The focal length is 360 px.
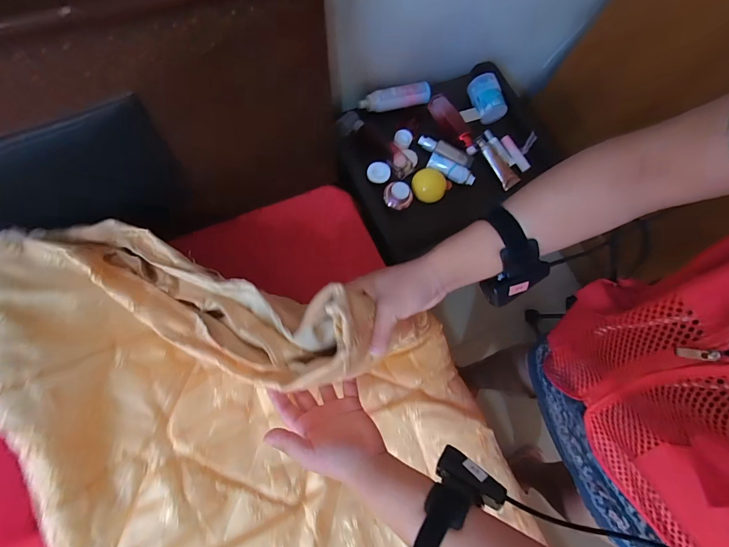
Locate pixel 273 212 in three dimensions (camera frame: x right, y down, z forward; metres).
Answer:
(-0.171, -0.114, 0.665)

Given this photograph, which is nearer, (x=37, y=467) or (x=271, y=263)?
(x=37, y=467)

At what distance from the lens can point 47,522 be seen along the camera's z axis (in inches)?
15.77

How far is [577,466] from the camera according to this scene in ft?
1.92

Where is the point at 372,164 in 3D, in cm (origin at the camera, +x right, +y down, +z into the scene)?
(1.7, -22.0, 71.9)

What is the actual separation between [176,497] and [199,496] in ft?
0.09

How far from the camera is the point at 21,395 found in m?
0.40

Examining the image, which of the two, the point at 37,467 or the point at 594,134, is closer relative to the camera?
the point at 37,467

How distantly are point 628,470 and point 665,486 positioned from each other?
45mm

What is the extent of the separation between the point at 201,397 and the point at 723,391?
1.810 feet

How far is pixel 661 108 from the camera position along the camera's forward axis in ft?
2.71

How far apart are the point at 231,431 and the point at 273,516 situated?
12.6cm

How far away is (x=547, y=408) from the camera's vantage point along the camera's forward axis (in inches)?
26.53

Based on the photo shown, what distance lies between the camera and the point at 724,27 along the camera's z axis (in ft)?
2.25

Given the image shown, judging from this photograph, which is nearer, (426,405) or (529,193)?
(529,193)

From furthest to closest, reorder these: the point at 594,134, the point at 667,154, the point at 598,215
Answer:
the point at 594,134
the point at 598,215
the point at 667,154

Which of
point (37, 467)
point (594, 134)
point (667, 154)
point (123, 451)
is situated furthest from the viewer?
point (594, 134)

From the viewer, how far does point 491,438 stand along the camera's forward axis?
539mm

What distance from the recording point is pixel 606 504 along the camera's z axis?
533 mm

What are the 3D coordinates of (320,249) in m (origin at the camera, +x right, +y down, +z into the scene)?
(-0.086, -0.047, 0.688)

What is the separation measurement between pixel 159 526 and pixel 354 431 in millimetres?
290

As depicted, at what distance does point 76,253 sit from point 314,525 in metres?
0.46

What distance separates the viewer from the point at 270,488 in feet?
1.62
